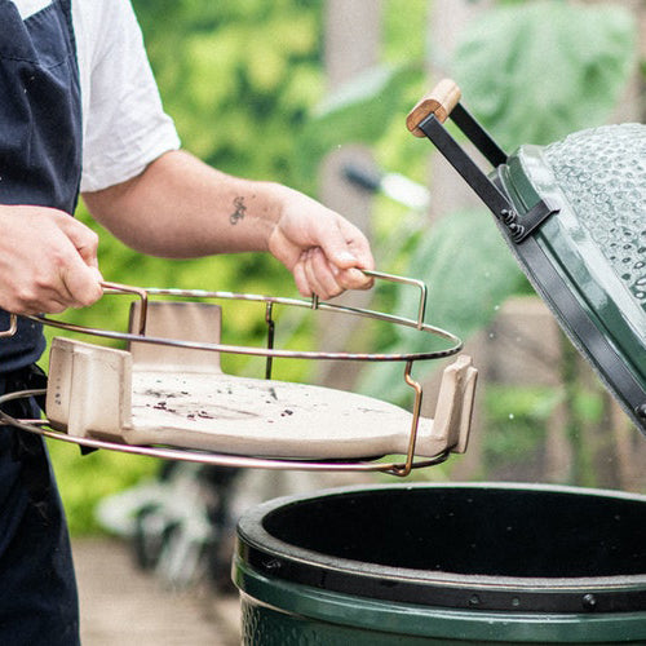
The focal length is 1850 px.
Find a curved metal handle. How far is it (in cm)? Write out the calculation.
Location: (394, 281)
Edge pixels: (314, 295), (427, 297)
Apparent size = √((427 − 314)² + (297 − 295)²) = 113 px
Real size ≈ 11.8 cm
Depth = focal length × real size / apparent size = 1850 × 11.8 / 113 = 193.2 cm
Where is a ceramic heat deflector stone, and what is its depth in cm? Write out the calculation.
Location: (237, 403)
Edge pixels: (51, 384), (465, 430)
Apparent size = √((465 − 51)² + (430 − 384)²) = 417 px
Real size ≈ 40.5 cm
Depth = focal length × real size / apparent size = 1850 × 40.5 / 417 = 179.7 cm
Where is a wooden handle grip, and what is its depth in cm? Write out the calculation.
Location: (434, 105)
Edge pixels: (408, 128), (456, 85)
Apparent size = √((456 − 408)² + (128 − 85)²) = 64 px
Real size ≈ 6.3 cm
Depth = focal length × real size / apparent size = 1850 × 6.3 / 64 = 182.1 cm
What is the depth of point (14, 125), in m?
2.021
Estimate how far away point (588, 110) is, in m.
2.973
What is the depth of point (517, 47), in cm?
298.9
